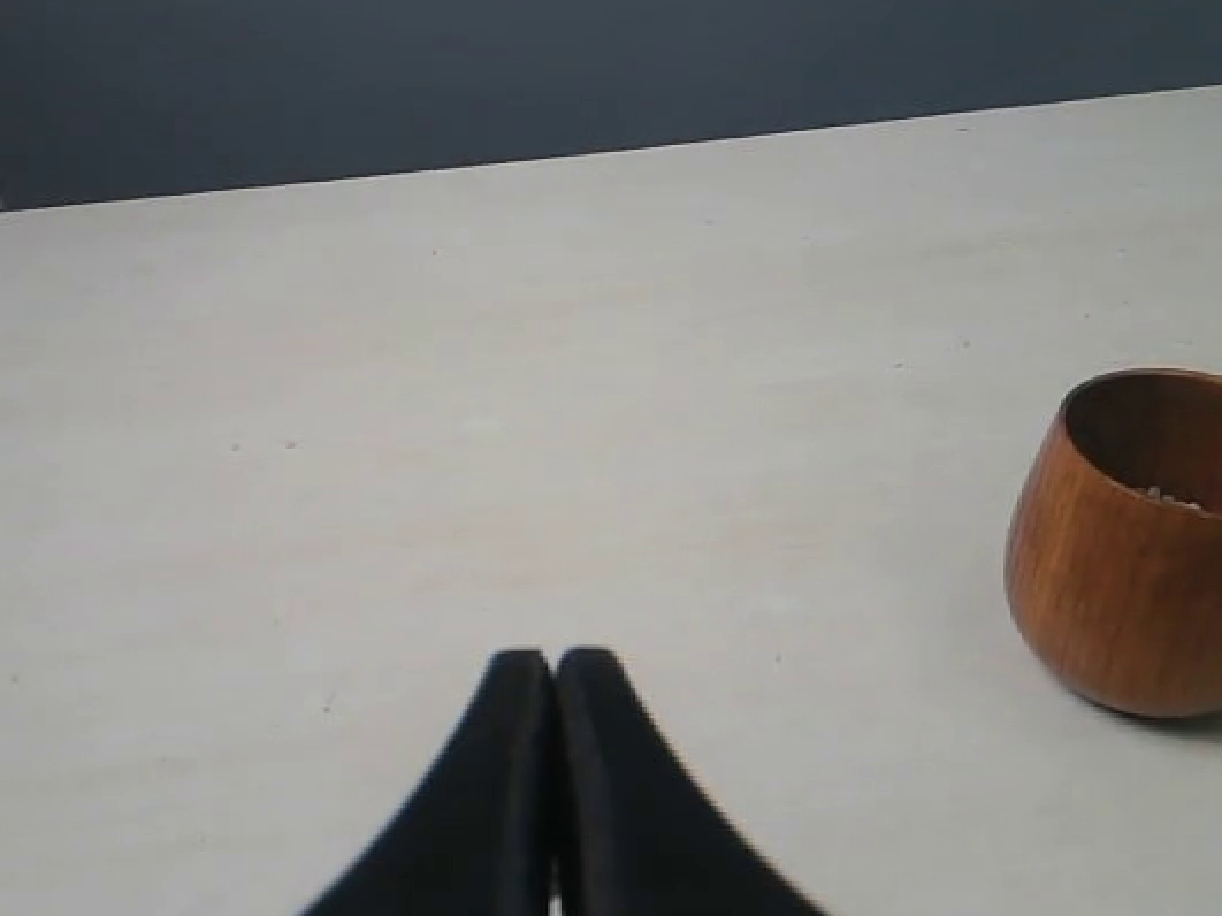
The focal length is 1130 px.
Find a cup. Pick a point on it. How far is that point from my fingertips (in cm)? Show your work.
Where the fingertips would meet: at (555, 736), depth ~ 12.0 cm
Cup: at (1149, 555), depth ~ 27.5 cm
Ahead = object depth - fingertip depth = 27.5 - 12.0 = 15.5 cm
Right of the fingertips ~ 14.5 cm
Down from the fingertips ~ -0.3 cm
Straight-line distance = sqrt(ahead**2 + right**2 + down**2) = sqrt(15.5**2 + 14.5**2 + (-0.3)**2) = 21.2 cm
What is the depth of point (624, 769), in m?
0.090
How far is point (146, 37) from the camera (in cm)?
89.0
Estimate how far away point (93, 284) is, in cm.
56.7
